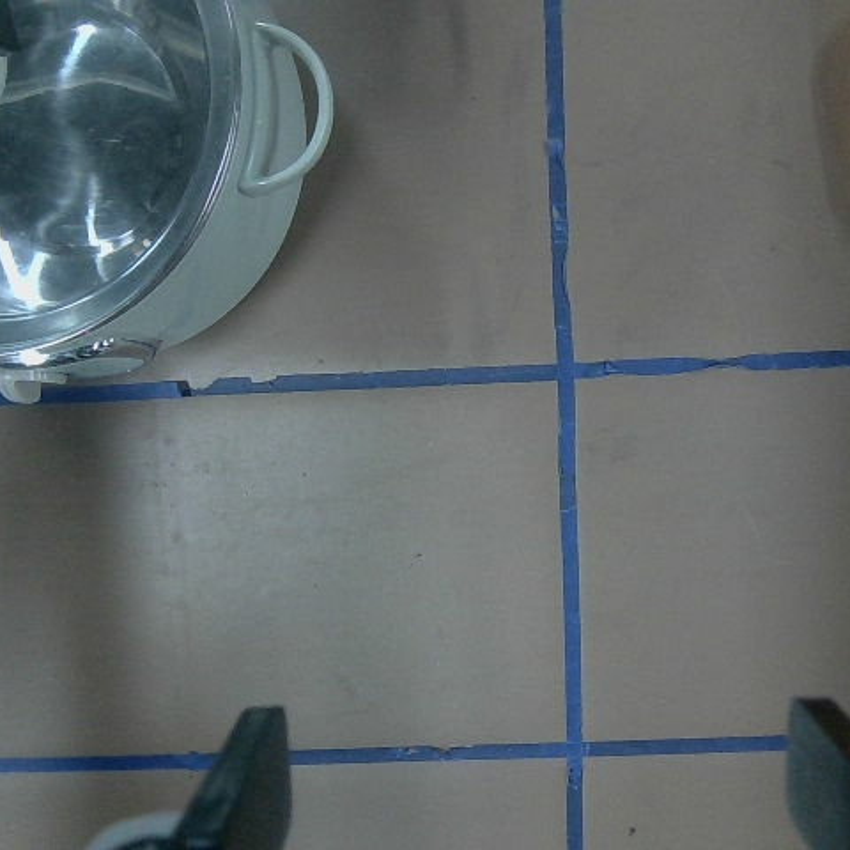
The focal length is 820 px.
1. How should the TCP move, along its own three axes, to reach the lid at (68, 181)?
Move 0.220 m left, 0.159 m up and 0.275 m forward.
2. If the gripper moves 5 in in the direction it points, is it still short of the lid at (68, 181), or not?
yep
